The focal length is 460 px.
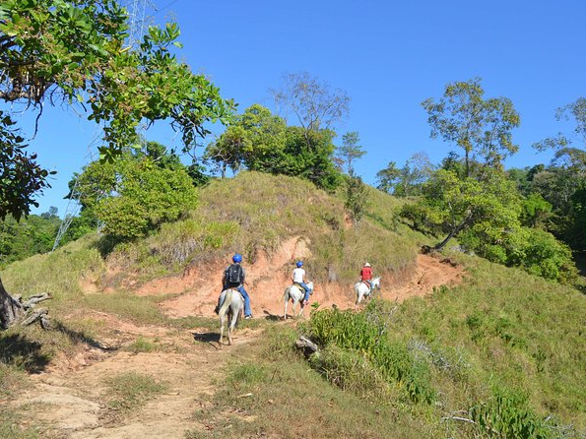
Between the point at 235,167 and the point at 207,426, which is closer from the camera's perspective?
the point at 207,426

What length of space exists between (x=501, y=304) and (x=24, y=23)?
65.7 feet

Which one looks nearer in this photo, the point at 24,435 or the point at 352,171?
the point at 24,435

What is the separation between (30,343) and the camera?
841cm

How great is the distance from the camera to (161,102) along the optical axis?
595 centimetres

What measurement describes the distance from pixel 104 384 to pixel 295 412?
3412 millimetres

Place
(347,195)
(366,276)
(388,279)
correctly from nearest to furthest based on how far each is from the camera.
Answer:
(366,276), (388,279), (347,195)

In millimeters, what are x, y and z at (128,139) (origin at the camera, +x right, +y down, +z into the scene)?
(-2244, -1095, 6194)

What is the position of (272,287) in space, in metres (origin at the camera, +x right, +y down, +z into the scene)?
(-0.85, 2.81, 18.74)

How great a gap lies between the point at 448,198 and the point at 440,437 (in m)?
20.4

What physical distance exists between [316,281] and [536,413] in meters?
10.8

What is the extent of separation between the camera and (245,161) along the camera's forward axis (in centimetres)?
3349

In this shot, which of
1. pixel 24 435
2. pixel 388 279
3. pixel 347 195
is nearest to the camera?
pixel 24 435

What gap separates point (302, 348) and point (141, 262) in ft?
38.8

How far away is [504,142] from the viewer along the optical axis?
26.2m

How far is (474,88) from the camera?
26.1m

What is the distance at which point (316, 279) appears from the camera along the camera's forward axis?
19765mm

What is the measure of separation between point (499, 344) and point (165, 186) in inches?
573

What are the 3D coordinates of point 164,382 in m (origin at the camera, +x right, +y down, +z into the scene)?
(-2.17, 2.76, 7.69)

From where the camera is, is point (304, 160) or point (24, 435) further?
point (304, 160)

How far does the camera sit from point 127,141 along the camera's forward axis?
615 centimetres

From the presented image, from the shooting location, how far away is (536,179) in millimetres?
58254

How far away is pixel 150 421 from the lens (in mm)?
5910
